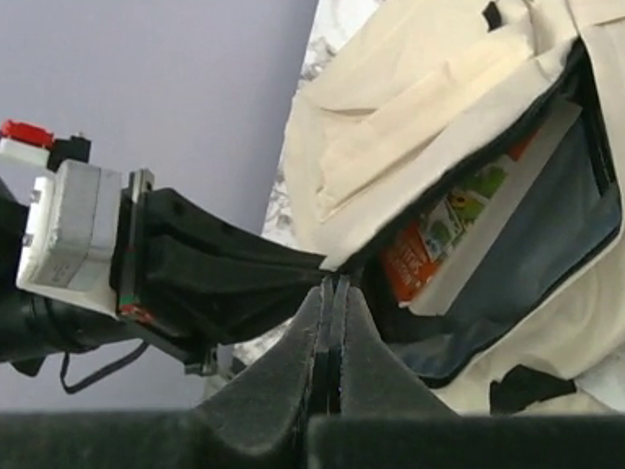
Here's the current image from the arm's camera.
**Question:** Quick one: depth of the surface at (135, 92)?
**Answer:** Close to 0.697 meters.

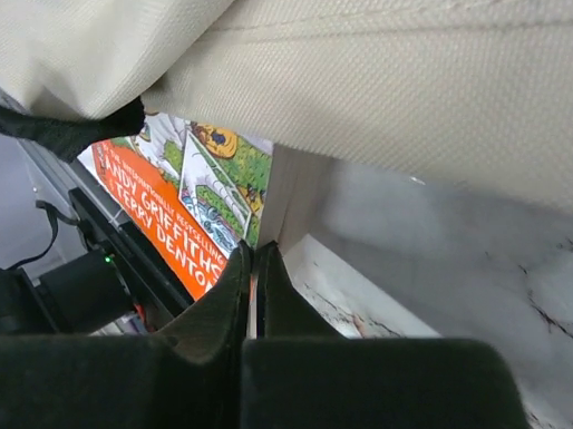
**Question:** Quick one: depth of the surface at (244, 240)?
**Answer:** Close to 0.143 meters.

